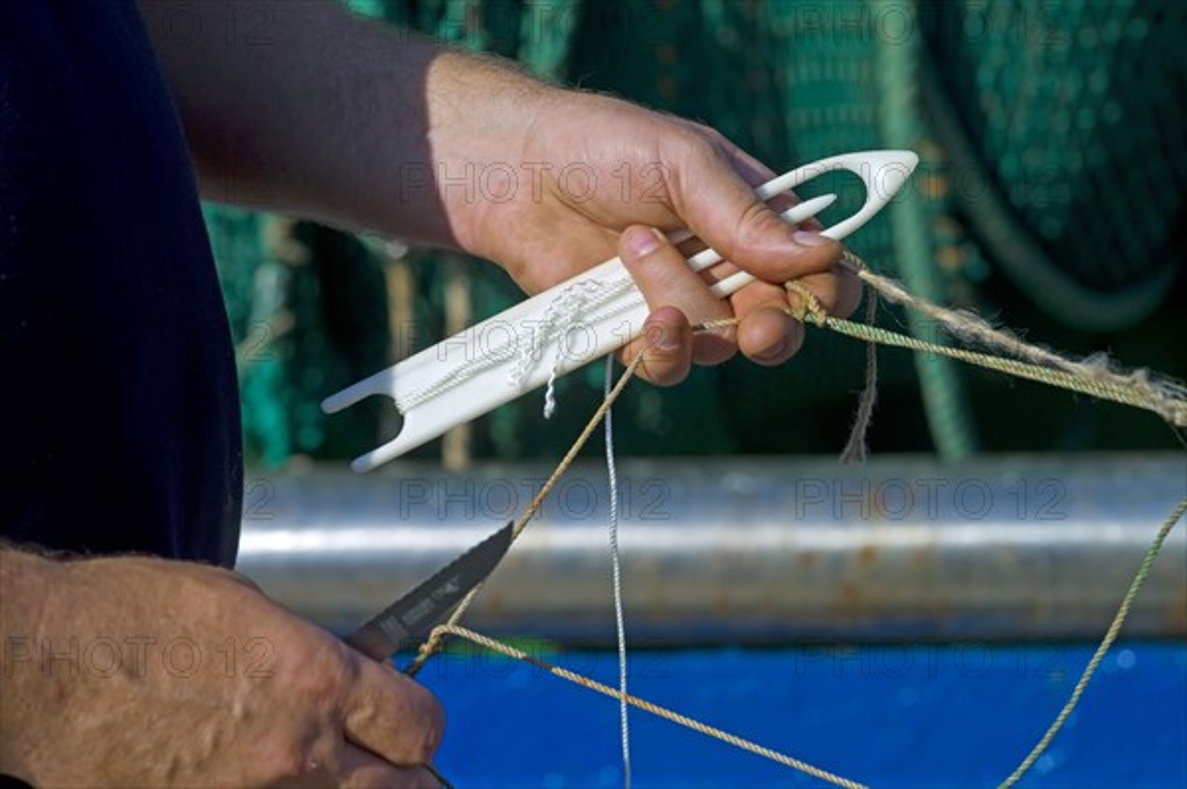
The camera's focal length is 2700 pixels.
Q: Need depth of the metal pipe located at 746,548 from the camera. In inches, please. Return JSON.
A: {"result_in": 52.2}
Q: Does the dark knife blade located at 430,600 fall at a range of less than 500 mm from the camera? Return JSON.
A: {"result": false}
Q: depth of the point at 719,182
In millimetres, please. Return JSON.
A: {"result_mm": 939}
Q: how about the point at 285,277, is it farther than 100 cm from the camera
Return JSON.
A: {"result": true}
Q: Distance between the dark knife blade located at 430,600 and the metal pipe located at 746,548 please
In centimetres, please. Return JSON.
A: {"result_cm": 46.7}
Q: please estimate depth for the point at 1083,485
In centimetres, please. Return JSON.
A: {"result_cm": 132.9}
